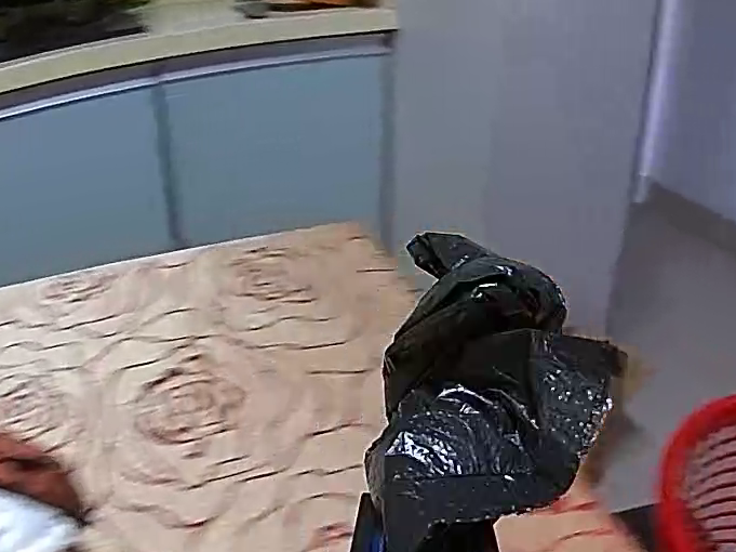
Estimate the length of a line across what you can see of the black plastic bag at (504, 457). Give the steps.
Real size: about 3.1 cm
Opposite edges: (385, 431), (576, 473)
Apparent size = sqrt((576 - 385)^2 + (473 - 431)^2) = 196 px
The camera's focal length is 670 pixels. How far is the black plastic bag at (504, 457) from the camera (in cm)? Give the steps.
Distance = focal length * real size / apparent size = 670 * 3.1 / 196 = 10.6 cm
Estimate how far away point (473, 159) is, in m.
0.934
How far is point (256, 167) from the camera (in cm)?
101.0
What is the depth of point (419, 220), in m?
1.105
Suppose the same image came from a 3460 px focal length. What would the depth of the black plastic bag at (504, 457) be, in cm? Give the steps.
Distance = focal length * real size / apparent size = 3460 * 3.1 / 196 = 54.7 cm
